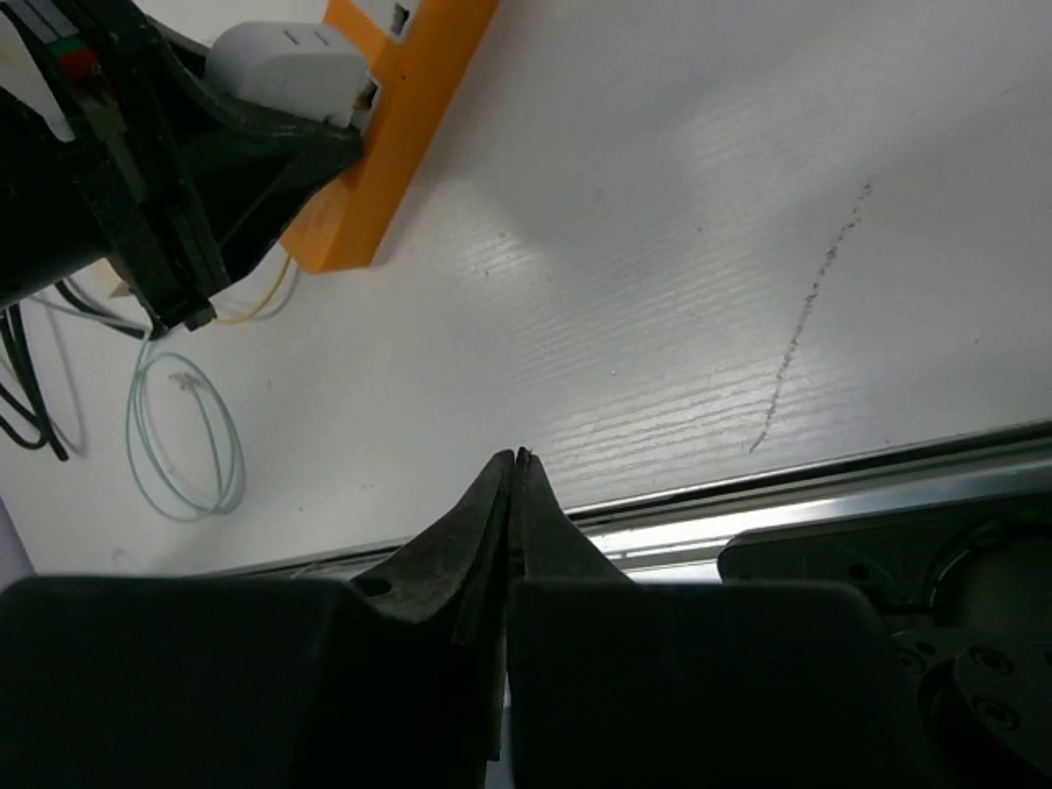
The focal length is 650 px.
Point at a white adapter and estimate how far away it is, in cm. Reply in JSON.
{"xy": [298, 69], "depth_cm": 21.1}
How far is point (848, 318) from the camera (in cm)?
21.0
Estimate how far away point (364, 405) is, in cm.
34.6
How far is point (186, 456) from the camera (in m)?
0.463
